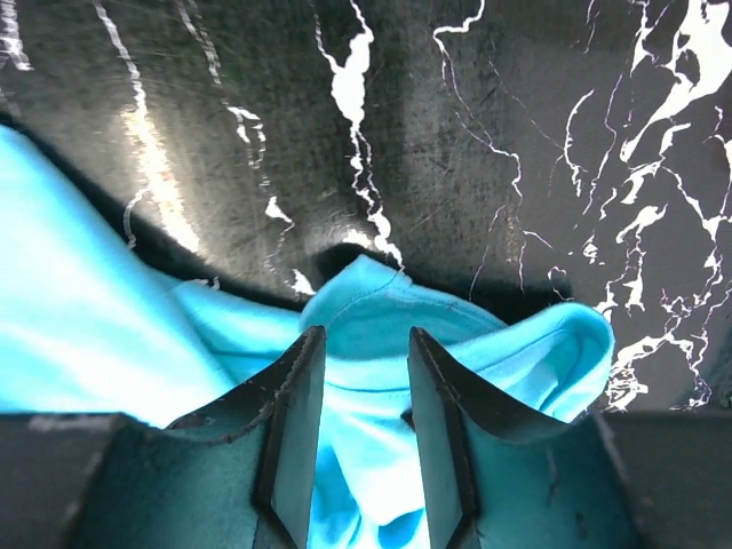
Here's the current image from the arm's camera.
The cloth at x=105, y=334, left or right of the fingertips, and how much?
1. left 9.5 cm 2. right 9.5 cm
Answer: 1
From the tips of the fingers, how far forward along the approach axis is the cloth at x=105, y=334?
Answer: 0.8 cm.
